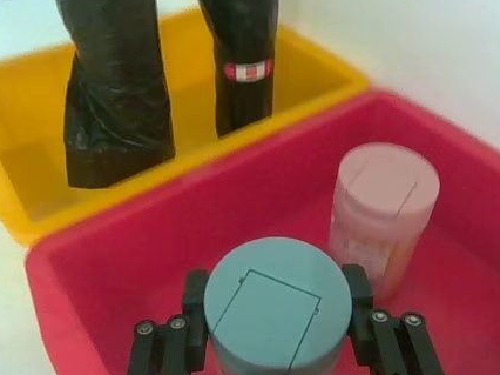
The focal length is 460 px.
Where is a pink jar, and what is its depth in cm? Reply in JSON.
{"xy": [386, 207], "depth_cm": 21.0}
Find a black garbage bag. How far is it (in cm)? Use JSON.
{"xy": [115, 78], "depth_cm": 23.8}
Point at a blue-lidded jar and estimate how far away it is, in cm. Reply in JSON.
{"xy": [268, 306], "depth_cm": 14.6}
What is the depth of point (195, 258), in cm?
27.3
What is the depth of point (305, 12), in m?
0.34
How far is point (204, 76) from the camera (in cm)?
43.0
